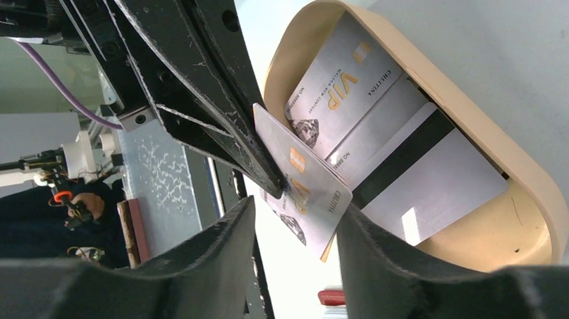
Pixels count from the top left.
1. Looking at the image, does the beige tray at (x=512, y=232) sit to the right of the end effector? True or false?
True.
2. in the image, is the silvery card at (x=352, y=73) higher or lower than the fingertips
The silvery card at (x=352, y=73) is higher in the image.
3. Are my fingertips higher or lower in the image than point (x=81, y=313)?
The fingertips are higher in the image.
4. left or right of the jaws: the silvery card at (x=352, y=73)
For the silvery card at (x=352, y=73), it's right.
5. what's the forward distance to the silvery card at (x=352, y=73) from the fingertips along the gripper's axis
7.7 centimetres or so.
